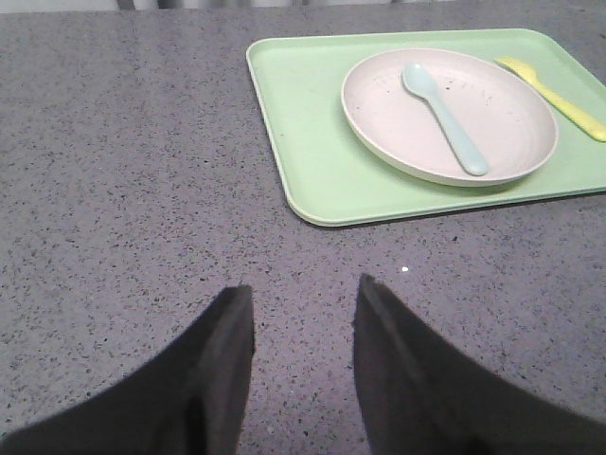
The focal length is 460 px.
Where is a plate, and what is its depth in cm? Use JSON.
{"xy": [506, 118], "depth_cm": 45.9}
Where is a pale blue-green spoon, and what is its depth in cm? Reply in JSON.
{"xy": [419, 82], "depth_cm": 47.6}
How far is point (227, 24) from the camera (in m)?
0.553
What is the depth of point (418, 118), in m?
0.450
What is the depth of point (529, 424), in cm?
6.1
